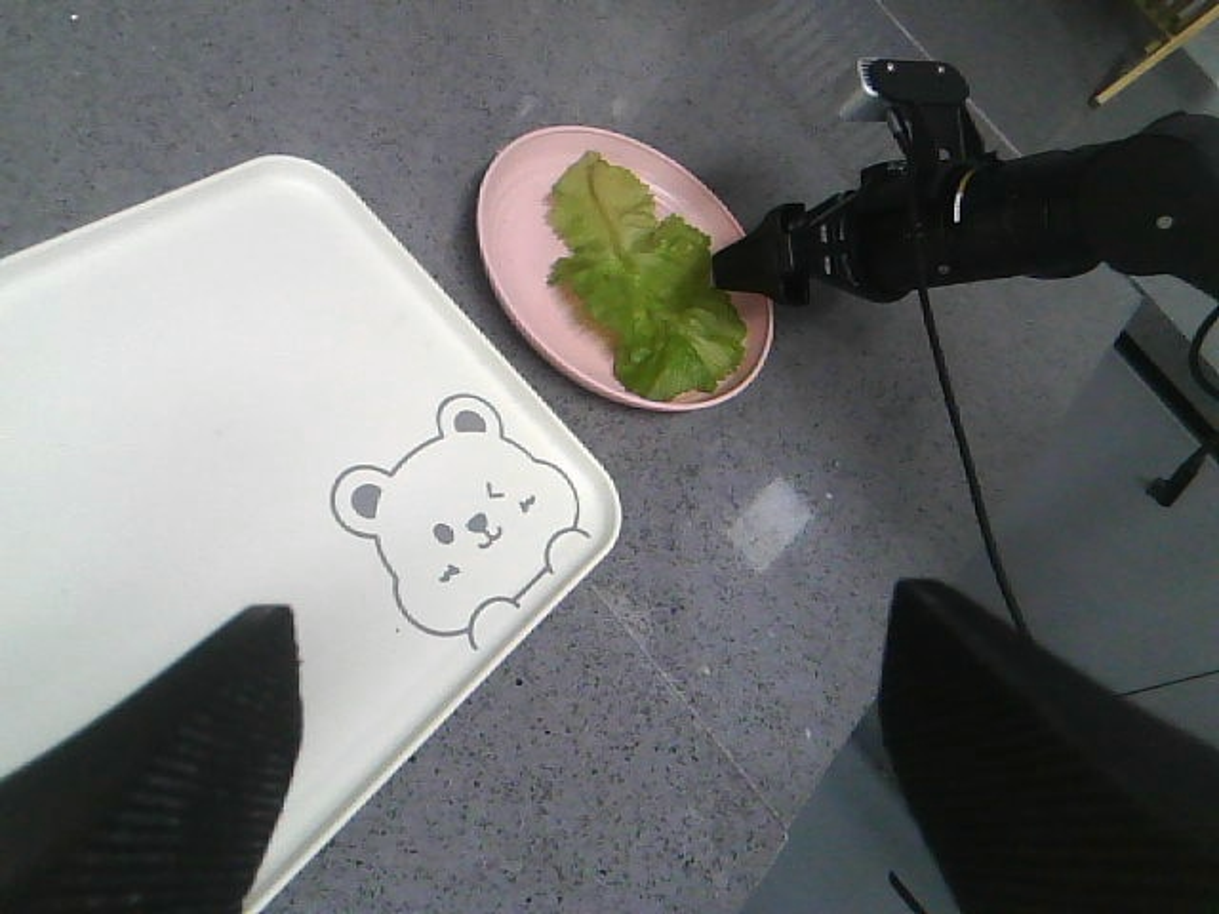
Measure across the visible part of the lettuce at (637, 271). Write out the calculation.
True size ≈ 16.2 cm
Endpoints: (566, 169), (715, 383)
Size in the image = √((715 − 566)² + (383 − 169)²) = 261 px
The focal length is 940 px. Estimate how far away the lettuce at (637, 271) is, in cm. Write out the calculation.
Depth = focal length × true size / size in the image = 940 × 16.2 / 261 = 58.3 cm
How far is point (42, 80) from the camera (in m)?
0.46
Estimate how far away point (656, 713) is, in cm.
45.4
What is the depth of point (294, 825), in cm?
35.8
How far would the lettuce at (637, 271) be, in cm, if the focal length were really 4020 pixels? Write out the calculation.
Depth = focal length × true size / size in the image = 4020 × 16.2 / 261 = 249.5 cm
